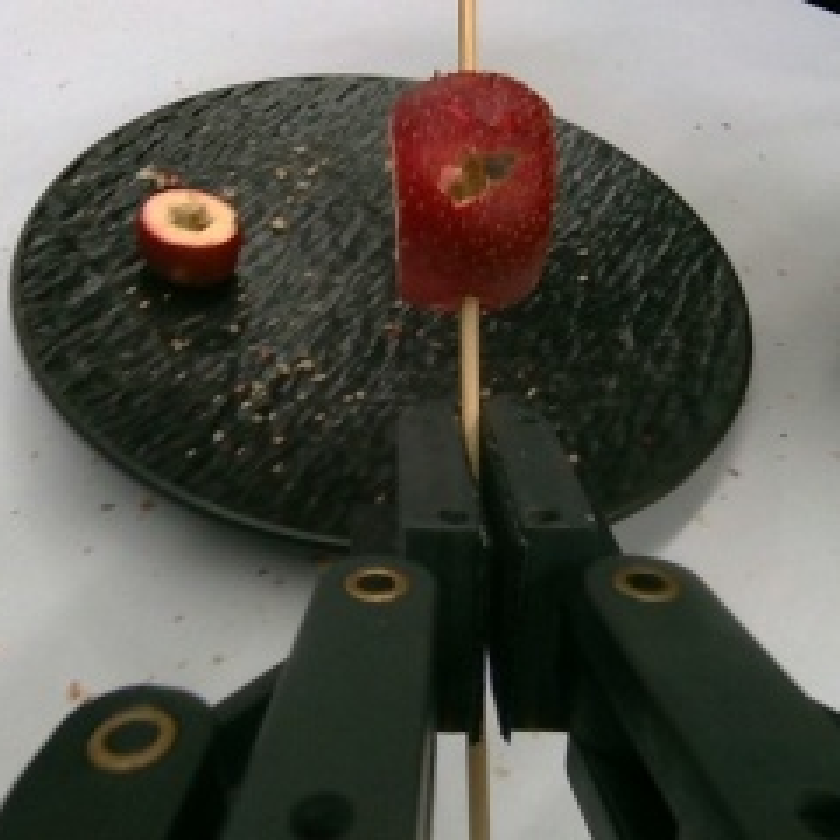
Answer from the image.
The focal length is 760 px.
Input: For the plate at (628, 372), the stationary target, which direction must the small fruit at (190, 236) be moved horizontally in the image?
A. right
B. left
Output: A
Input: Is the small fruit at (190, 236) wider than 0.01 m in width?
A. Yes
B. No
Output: A
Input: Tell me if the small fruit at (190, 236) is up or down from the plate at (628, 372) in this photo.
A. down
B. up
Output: B
